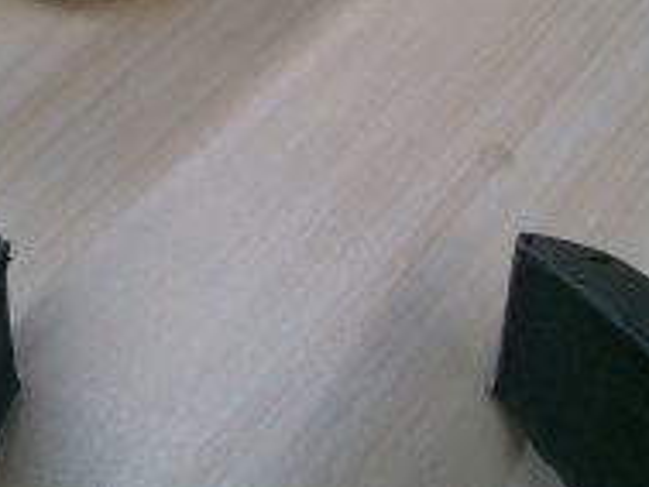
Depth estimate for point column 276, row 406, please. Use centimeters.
It's roughly 10.5 centimeters from the lens.
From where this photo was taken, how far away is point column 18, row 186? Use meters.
Point column 18, row 186 sits about 0.116 meters away.
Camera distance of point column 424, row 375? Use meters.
Roughly 0.111 meters.
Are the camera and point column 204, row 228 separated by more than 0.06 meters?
yes
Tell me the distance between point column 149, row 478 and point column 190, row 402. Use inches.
Straight line: 0.5 inches.
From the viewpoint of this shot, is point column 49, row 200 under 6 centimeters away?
no
